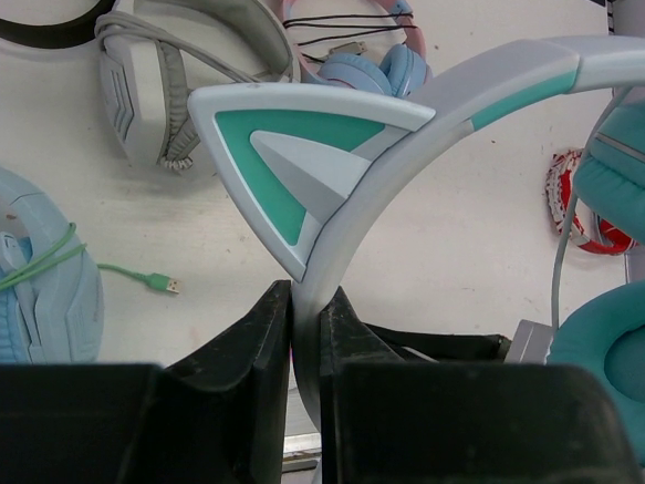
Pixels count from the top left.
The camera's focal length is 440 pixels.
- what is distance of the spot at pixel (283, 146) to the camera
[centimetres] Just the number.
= 10.3
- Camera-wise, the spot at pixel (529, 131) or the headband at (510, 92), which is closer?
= headband at (510, 92)
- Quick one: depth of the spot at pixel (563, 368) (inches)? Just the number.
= 1.4
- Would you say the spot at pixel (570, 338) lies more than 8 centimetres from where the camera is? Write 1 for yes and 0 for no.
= 1
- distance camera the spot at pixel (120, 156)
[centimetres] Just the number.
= 40.5
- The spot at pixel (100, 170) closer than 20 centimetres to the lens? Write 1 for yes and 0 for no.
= 0
